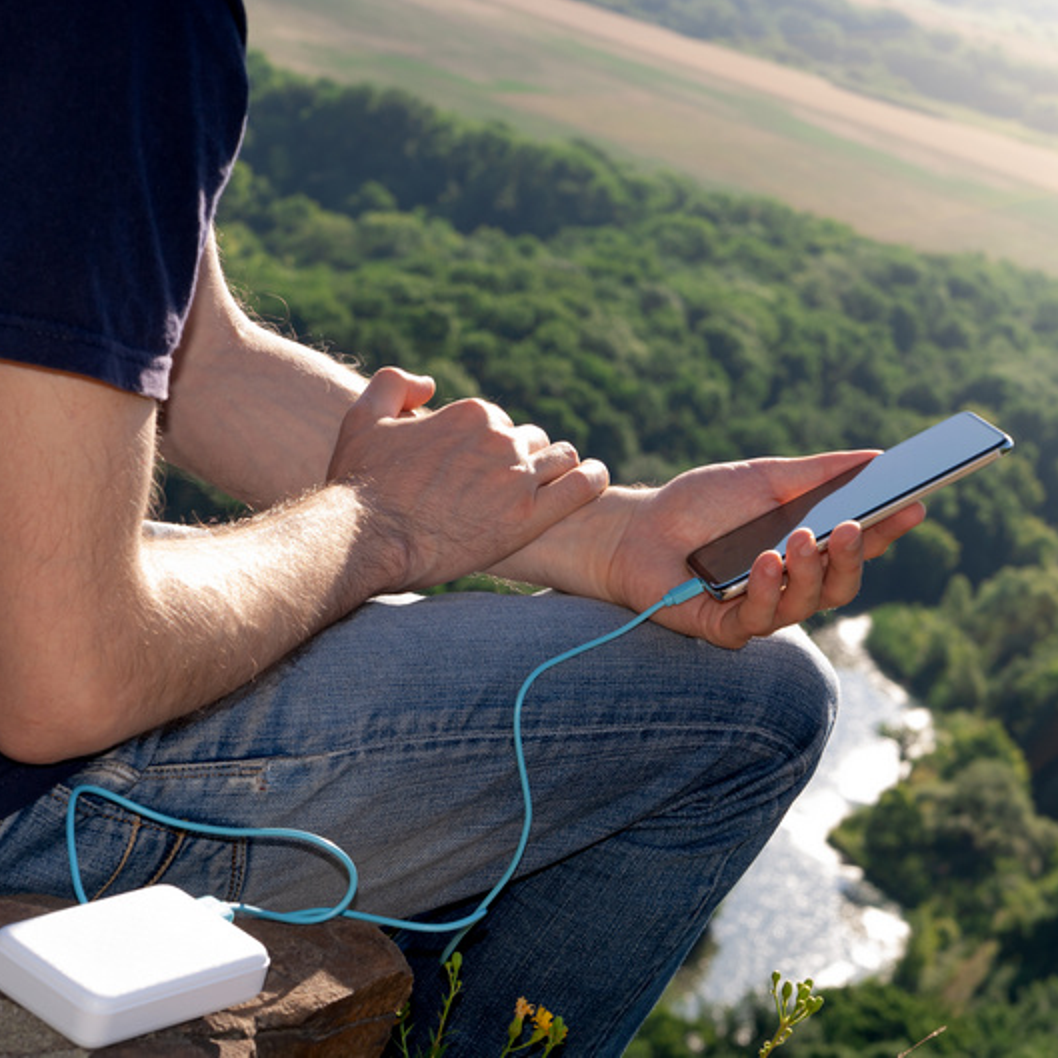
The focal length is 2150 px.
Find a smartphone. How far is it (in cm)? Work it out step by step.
Position in the image: (855, 497)
Edges: (695, 573), (995, 429)
Apparent span = √((995 − 695)² + (573 − 429)²) = 333 px
Real span ≈ 16.7 cm
Depth = focal length × real span / apparent span = 2150 × 16.7 / 333 = 107.8 cm
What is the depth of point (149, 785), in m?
0.936
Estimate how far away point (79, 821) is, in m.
0.936
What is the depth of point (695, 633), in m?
1.051
